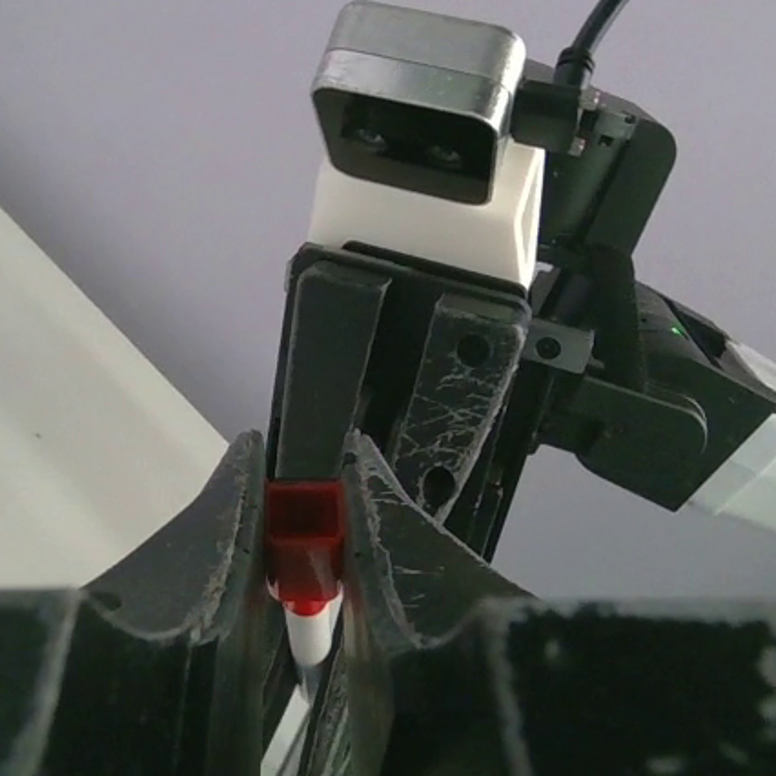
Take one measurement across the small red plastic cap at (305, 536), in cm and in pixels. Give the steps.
True span: about 1.9 cm
Edge pixels: (305, 481), (305, 602)
Apparent span = 602 - 481 = 121 px
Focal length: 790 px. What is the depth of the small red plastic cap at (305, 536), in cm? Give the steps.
Distance from the camera = focal length * true span / apparent span = 790 * 1.9 / 121 = 12.4 cm
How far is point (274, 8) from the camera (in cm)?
66.5
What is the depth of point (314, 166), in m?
0.690
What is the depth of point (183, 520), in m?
0.102
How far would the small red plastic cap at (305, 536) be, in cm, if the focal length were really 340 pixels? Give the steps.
Distance from the camera = focal length * true span / apparent span = 340 * 1.9 / 121 = 5.3 cm
